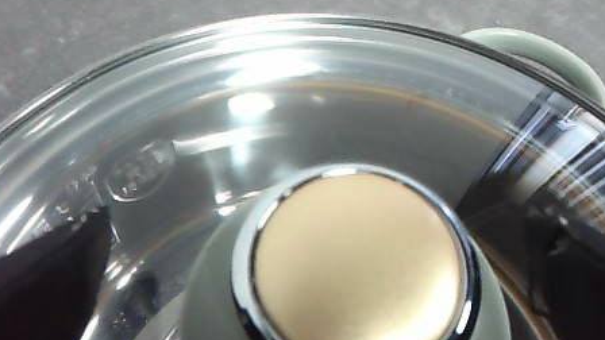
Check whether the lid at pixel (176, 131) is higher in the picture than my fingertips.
Yes.

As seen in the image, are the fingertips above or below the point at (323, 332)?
In the image, the fingertips are above the point at (323, 332).

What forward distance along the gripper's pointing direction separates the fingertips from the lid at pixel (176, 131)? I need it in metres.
Still 0.08 m.

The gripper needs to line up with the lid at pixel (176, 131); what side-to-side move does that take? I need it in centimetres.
Estimate: 5 cm left.

